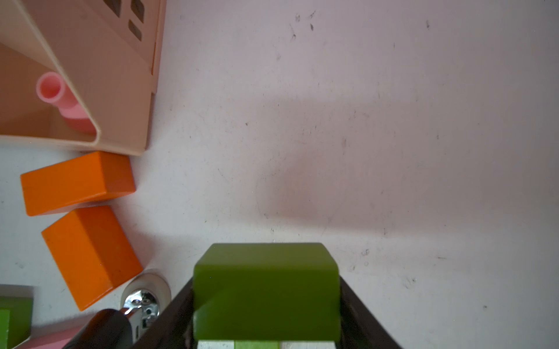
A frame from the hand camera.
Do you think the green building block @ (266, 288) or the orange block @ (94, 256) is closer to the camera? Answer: The green building block.
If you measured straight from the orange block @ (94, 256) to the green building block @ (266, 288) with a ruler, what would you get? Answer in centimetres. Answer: 13.2 centimetres.
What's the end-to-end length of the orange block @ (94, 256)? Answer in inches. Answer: 2.3 inches.
